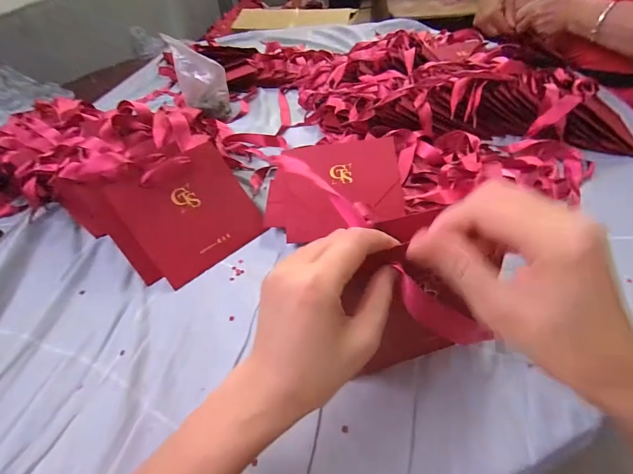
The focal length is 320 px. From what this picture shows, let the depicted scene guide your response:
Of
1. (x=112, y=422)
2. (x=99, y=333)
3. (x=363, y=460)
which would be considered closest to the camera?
(x=363, y=460)

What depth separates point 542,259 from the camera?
14.1 centimetres

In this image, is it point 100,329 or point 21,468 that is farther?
point 100,329

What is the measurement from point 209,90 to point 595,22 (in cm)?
73.9

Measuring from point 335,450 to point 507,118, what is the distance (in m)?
0.55

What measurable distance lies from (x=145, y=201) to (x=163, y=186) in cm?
2.7

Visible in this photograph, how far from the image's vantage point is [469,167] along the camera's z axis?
0.42m

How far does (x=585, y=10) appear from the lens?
59.0 cm

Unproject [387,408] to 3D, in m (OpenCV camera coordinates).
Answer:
(0.058, 0.140, 0.258)

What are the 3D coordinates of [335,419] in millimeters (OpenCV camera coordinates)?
(15, 147, 256)

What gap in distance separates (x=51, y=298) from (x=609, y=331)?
1.595 ft

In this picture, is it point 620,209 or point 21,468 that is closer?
point 21,468

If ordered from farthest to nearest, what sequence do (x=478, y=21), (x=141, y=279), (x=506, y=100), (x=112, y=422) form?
(x=478, y=21), (x=506, y=100), (x=141, y=279), (x=112, y=422)

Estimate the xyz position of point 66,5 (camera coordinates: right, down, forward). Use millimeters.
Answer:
(-864, -801, 1098)

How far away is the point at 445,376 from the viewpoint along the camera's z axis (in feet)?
0.90

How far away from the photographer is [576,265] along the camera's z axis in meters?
0.14

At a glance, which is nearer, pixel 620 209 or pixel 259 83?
pixel 620 209

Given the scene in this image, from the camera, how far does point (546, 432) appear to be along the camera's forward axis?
0.784ft

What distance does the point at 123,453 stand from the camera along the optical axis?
0.25m

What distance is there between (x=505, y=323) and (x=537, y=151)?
0.45m

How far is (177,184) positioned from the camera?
1.282 ft

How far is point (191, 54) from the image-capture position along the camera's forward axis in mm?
603

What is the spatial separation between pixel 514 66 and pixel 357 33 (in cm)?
66.7
